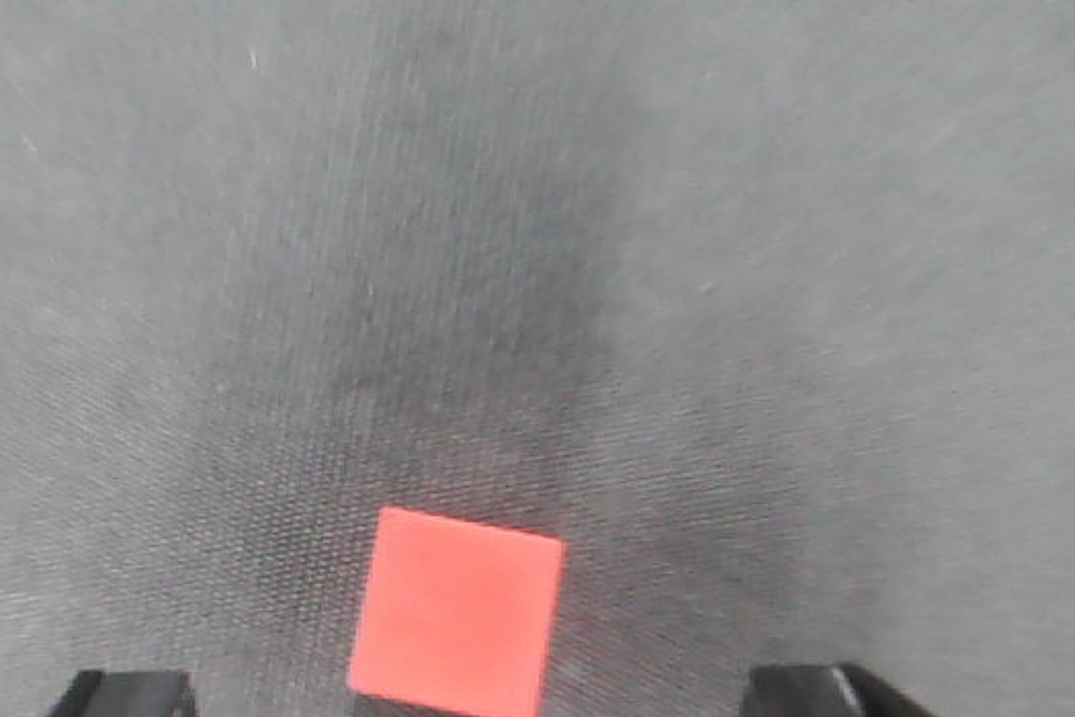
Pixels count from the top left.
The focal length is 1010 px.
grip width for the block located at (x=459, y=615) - 35 mm
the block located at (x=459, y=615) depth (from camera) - 182 mm
